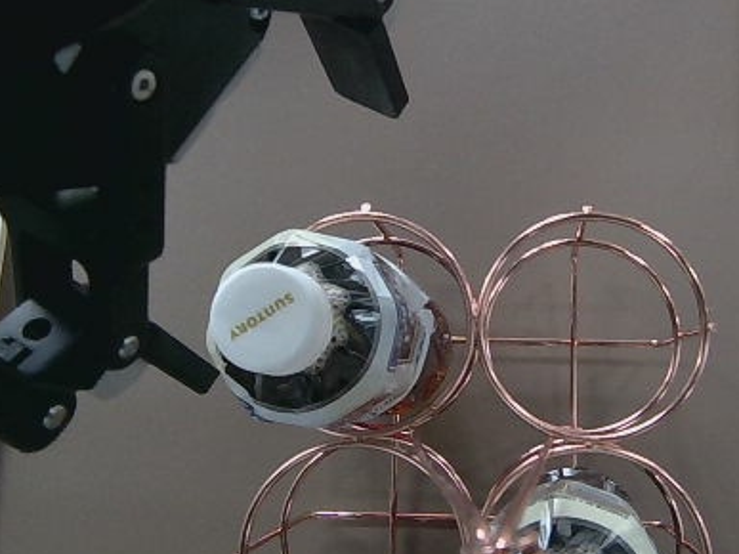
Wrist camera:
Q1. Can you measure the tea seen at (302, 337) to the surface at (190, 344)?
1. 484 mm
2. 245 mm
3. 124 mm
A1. 2

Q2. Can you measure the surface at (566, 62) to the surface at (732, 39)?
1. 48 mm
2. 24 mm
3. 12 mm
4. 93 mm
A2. 4

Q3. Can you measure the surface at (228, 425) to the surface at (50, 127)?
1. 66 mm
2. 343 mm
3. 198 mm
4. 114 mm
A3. 2

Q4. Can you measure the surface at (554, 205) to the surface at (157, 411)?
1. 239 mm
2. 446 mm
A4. 1

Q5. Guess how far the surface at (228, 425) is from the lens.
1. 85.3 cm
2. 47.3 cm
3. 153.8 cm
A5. 2

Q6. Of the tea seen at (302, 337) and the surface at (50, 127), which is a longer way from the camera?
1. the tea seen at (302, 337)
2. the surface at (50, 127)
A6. 1

